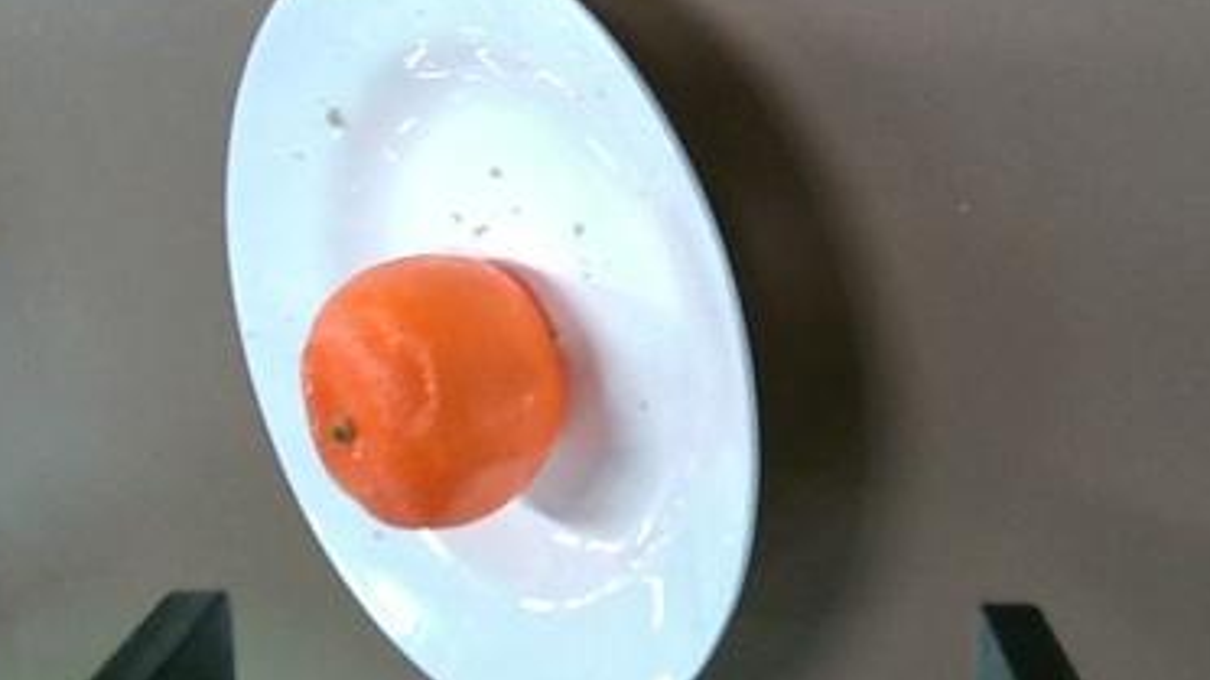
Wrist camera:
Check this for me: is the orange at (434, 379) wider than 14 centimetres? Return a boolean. false
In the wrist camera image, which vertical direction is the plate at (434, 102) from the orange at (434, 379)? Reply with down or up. up
